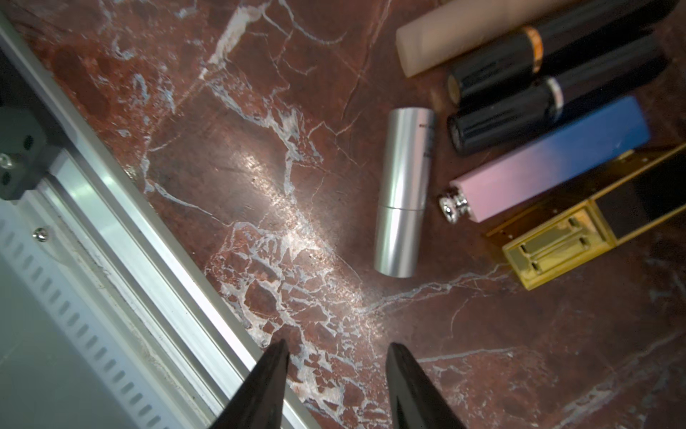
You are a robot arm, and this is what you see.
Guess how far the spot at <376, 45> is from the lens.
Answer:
12.5cm
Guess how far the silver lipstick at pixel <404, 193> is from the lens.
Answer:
11.4cm
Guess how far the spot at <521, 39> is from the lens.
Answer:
9.8cm
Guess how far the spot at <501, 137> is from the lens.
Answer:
10.7cm
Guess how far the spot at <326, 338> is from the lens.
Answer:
15.7cm
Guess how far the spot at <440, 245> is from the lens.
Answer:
13.5cm
